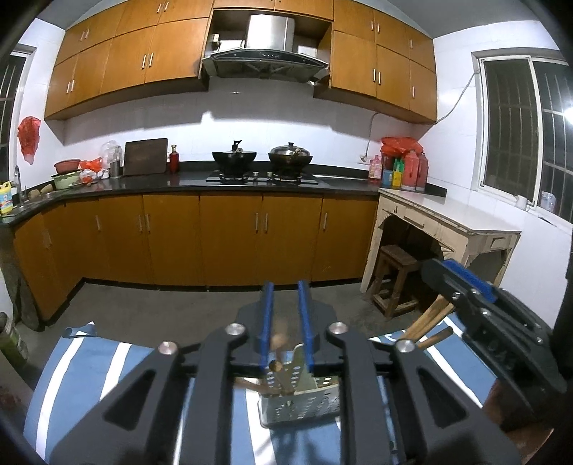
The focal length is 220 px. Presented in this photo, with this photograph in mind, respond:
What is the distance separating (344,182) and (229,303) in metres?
1.214

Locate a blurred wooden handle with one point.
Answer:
(278, 342)

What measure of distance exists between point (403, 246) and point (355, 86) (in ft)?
3.969

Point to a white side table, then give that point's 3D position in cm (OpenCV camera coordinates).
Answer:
[447, 221], at (72.7, -5.5, 79.2)

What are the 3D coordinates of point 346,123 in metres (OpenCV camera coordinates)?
(0.543, -0.985, 1.744)

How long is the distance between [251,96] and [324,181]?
3.039 ft

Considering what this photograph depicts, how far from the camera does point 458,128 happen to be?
1264mm

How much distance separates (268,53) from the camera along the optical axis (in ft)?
3.426

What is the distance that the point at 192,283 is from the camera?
1.427 meters

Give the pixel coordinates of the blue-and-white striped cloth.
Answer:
(89,368)

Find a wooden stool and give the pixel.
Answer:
[393, 282]

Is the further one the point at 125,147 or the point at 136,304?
the point at 125,147

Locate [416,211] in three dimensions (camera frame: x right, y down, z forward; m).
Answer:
(0.692, -0.118, 1.018)

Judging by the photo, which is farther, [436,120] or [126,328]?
[436,120]

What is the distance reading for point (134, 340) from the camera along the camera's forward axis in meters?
0.924

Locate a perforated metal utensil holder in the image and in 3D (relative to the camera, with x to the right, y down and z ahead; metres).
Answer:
(301, 404), at (0.018, 0.196, 0.195)

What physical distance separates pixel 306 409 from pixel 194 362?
0.765 ft

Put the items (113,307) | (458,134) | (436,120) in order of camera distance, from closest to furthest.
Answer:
(113,307) → (458,134) → (436,120)

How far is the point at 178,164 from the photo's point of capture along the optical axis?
1586 millimetres

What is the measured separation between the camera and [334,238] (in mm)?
1489

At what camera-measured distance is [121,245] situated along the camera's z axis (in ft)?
3.947

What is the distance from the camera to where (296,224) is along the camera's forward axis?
4.584 feet
